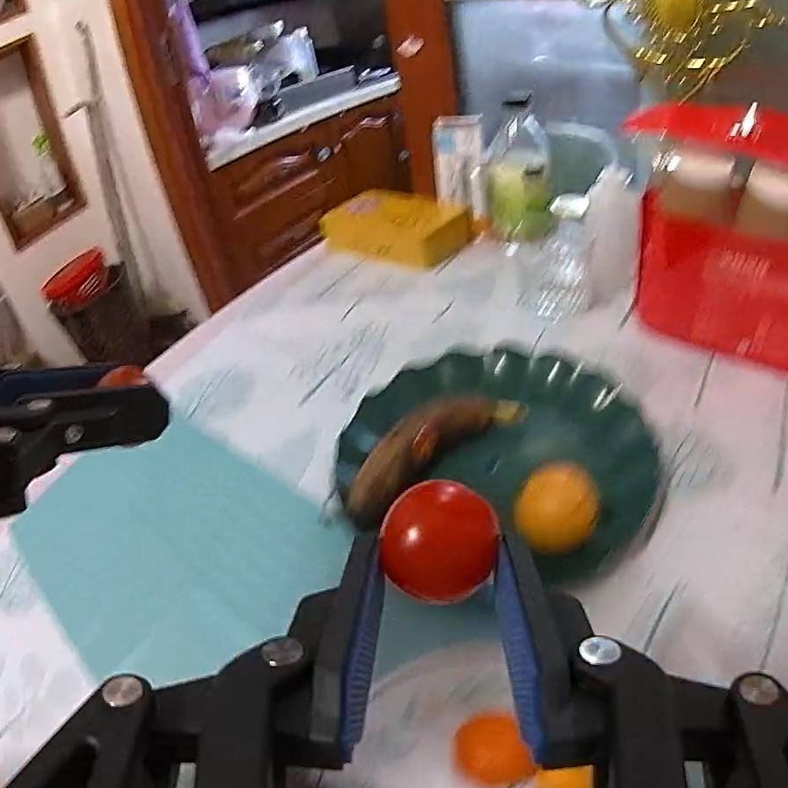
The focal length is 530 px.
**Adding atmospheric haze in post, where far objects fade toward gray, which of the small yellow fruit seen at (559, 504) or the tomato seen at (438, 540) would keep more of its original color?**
the tomato

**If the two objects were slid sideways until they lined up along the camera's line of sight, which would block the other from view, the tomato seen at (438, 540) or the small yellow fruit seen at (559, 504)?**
the tomato

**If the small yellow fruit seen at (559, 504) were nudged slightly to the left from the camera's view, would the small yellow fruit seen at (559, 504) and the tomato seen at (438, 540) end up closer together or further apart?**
closer together

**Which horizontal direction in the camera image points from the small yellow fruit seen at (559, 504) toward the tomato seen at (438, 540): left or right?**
left

